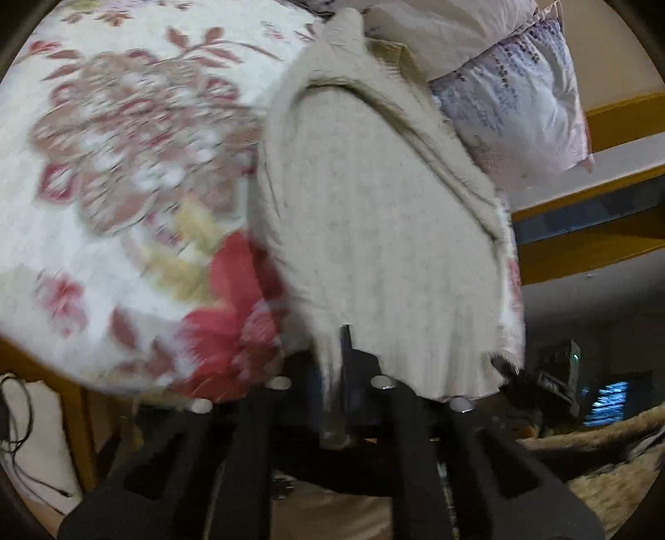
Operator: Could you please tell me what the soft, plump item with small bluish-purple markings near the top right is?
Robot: A pillow
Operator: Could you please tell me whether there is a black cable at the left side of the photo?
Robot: Yes, there is.
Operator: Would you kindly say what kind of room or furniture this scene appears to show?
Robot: A bed, likely in a bedroom
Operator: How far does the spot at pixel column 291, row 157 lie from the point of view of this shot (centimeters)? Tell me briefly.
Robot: 14.4 centimeters, roughly.
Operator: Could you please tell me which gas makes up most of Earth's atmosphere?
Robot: Nitrogen
